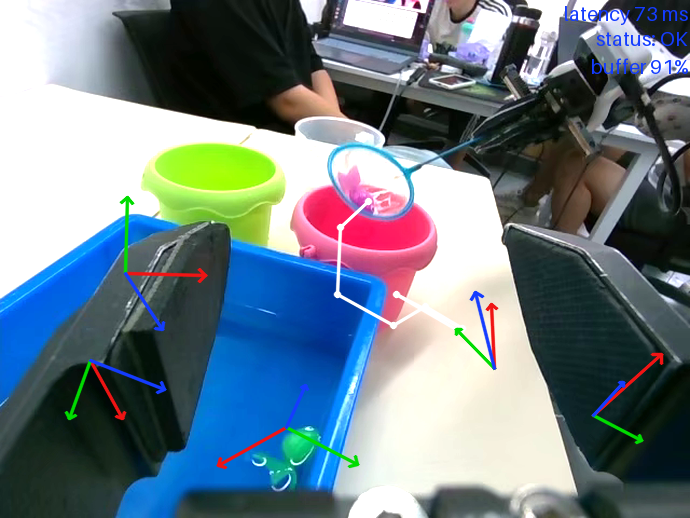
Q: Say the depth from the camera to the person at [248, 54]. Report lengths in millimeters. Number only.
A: 884
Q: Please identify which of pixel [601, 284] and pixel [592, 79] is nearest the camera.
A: pixel [601, 284]
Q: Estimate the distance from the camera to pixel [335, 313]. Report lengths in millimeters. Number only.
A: 302
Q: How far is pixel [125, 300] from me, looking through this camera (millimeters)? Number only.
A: 61
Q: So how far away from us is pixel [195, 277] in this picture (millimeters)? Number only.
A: 74
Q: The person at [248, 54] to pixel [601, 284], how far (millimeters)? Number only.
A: 952
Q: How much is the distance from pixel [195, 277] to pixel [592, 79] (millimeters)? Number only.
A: 410
